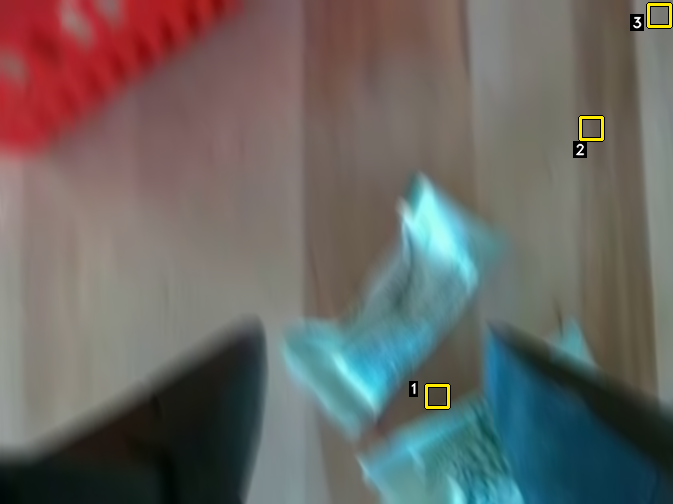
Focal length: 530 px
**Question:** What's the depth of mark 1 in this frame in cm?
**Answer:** 12.7 cm

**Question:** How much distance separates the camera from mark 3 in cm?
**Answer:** 13.8 cm

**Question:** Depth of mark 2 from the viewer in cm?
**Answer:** 13.5 cm

